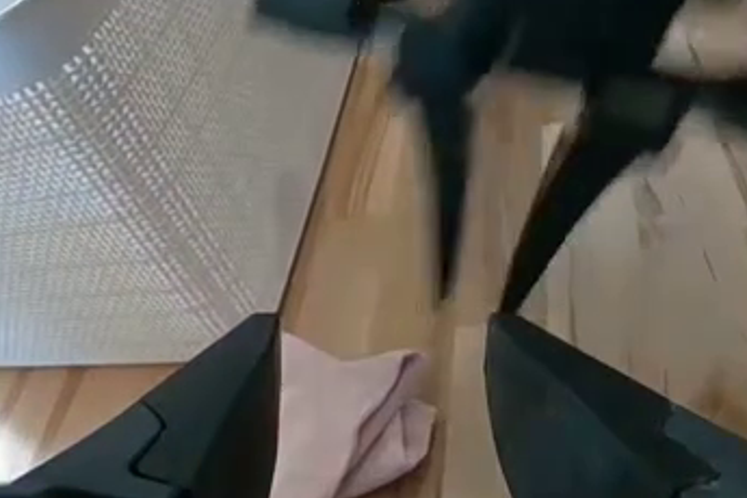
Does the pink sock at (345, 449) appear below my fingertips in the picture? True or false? true
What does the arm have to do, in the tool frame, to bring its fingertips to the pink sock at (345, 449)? left: 0.3 cm, down: 13.4 cm and forward: 15.0 cm
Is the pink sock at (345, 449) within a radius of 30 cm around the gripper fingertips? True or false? true
